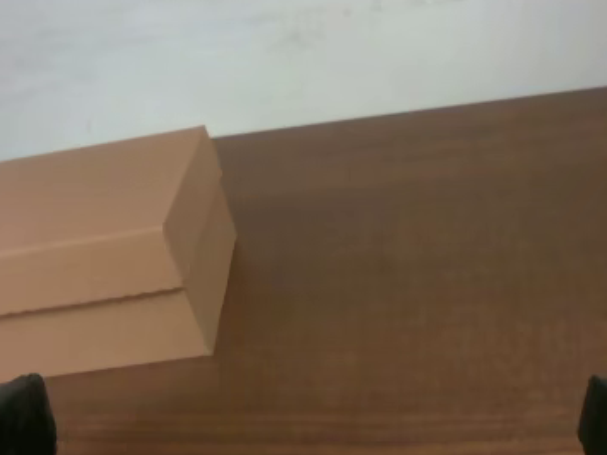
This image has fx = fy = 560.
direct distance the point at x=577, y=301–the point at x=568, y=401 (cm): 7.5
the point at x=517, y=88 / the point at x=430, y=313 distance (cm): 34.8
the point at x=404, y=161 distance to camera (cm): 51.8
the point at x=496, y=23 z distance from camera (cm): 54.9
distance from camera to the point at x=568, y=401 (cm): 28.0
